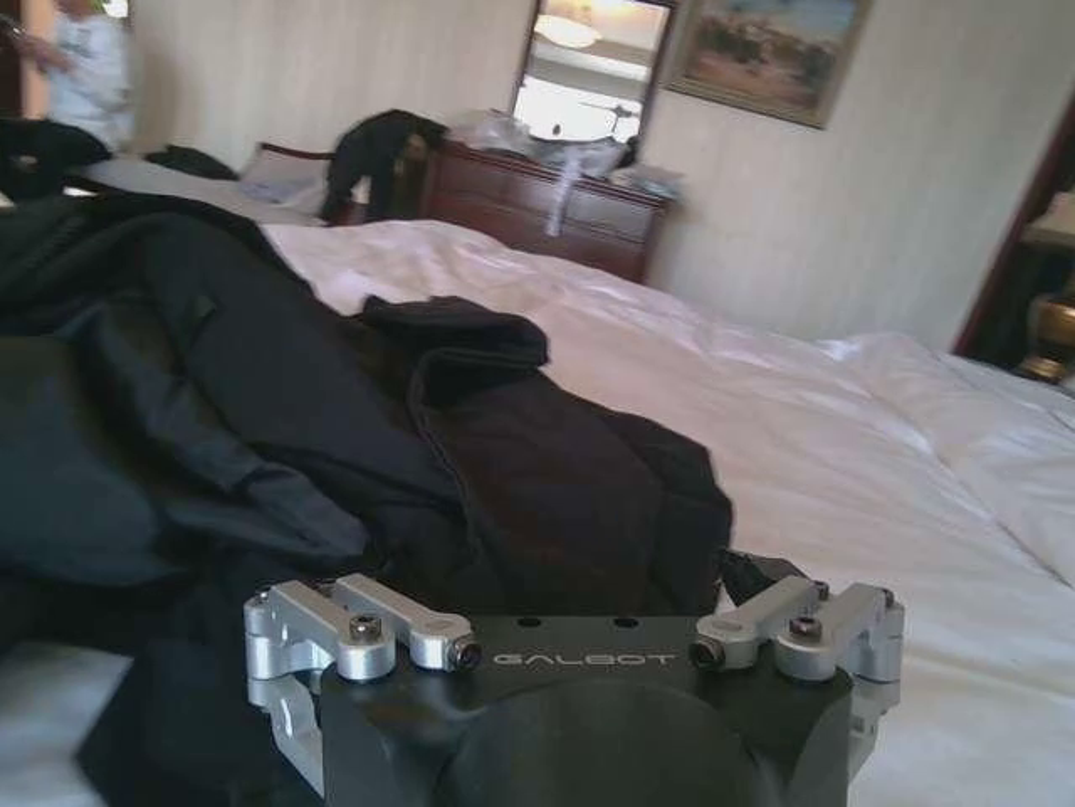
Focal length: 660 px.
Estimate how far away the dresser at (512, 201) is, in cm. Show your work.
Real size: about 114.9 cm
Opposite edges: (427, 177), (655, 241)
Apparent size = sqrt((655 - 427)^2 + (241 - 177)^2) = 237 px
Depth = focal length * real size / apparent size = 660 * 114.9 / 237 = 320.0 cm
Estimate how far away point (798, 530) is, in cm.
44.9
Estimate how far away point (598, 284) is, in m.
1.498
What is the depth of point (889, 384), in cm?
107.7
